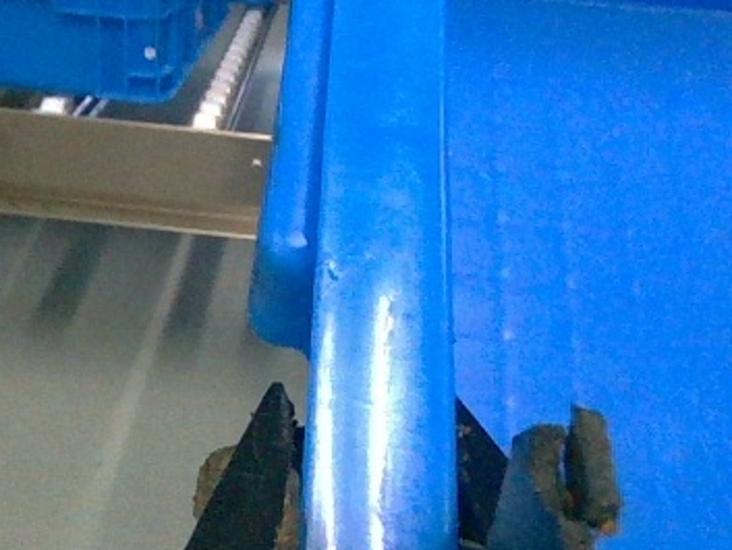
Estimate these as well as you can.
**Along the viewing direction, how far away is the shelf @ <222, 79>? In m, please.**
0.901 meters.

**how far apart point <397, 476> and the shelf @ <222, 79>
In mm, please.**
869 millimeters.

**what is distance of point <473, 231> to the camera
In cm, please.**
26.7 centimeters.

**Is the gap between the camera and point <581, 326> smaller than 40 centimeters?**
Yes.

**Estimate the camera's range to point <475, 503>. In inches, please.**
3.2 inches.

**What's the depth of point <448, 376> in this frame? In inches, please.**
3.4 inches.

